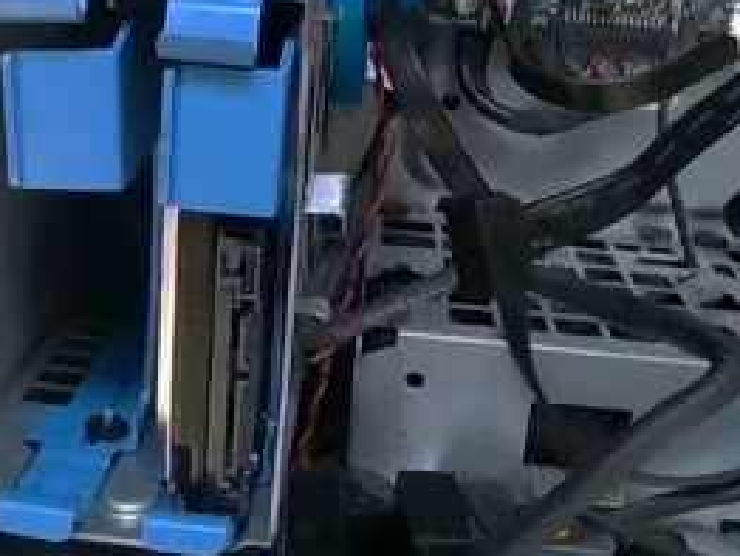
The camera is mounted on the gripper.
> How far is the disk at (216, 354) from the point at (473, 18) (cm)? Answer "can't see it" if you can't see it.
Approximately 15.1 centimeters
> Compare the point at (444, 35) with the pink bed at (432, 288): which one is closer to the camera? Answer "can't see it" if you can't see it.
can't see it
